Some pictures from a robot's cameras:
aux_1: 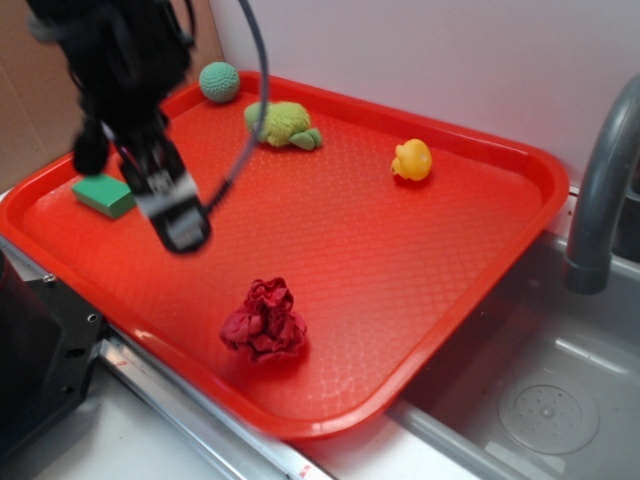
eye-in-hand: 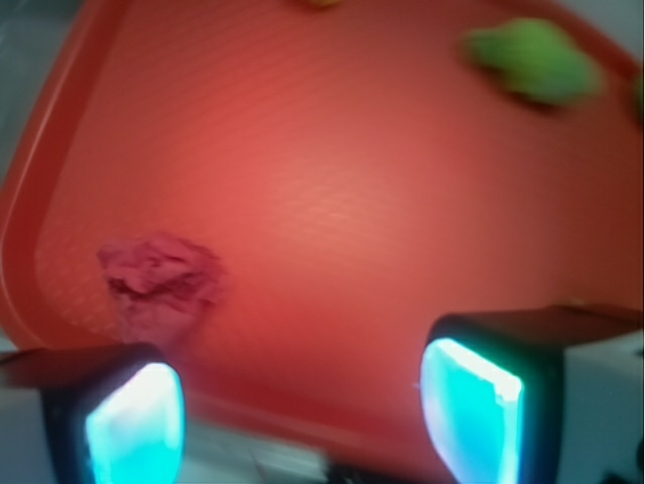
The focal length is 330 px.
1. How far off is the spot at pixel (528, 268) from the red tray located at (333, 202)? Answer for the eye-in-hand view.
about 4.6 in
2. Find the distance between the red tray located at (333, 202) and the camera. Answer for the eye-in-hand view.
about 7.0 in
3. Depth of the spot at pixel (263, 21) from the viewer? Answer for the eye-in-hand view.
about 7.4 in
